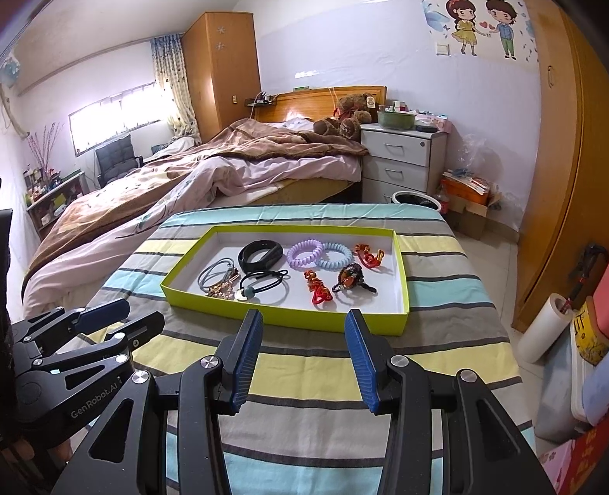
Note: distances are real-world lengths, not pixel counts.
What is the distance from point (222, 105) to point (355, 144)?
5.242 feet

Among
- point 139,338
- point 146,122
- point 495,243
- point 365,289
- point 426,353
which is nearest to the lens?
point 139,338

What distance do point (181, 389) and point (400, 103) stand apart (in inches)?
68.79

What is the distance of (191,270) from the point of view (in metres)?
0.31

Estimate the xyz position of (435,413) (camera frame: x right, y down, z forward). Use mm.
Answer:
(107, 133, 136)

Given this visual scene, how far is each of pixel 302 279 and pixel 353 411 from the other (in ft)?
0.55

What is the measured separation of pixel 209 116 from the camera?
2.12 m

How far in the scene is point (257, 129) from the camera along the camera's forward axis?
1806 millimetres

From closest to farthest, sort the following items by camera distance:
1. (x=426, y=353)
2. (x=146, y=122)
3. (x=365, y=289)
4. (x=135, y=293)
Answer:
(x=426, y=353) → (x=365, y=289) → (x=135, y=293) → (x=146, y=122)

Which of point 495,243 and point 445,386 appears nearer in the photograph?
point 445,386

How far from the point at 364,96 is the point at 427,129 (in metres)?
0.55

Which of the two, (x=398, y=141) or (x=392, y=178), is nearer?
(x=398, y=141)

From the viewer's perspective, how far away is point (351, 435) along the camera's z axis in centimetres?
13.7

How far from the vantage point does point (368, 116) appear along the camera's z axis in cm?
121.6

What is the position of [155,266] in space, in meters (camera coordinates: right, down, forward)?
(-0.251, 0.029, 0.345)

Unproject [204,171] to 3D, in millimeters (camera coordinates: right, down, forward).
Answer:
(-342, -266, 744)

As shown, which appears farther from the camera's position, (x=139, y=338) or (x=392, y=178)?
(x=392, y=178)

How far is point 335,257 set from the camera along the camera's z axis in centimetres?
32.4

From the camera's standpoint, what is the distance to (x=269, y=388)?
17.9 cm

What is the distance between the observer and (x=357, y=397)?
0.540 ft

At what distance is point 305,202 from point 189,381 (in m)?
1.08

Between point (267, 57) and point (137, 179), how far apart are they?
1817mm

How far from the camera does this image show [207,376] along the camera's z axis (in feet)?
0.22
